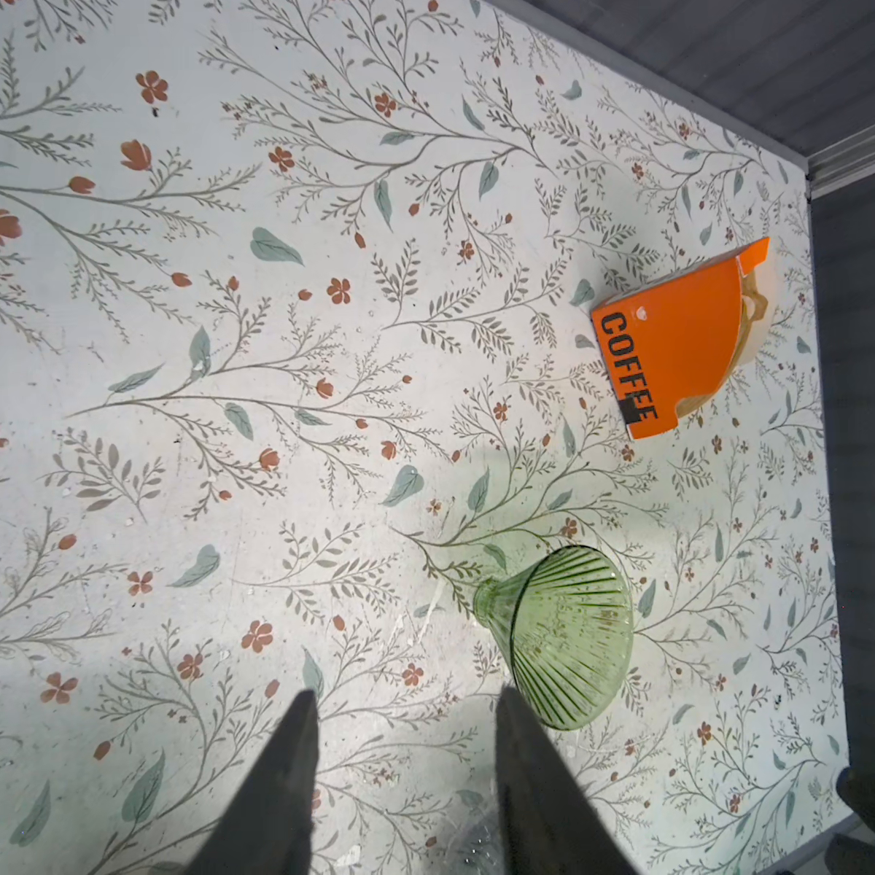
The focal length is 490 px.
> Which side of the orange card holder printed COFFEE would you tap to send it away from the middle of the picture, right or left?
Left.
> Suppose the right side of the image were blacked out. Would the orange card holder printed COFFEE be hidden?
Yes.
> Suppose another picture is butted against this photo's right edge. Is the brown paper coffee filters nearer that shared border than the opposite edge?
Yes.
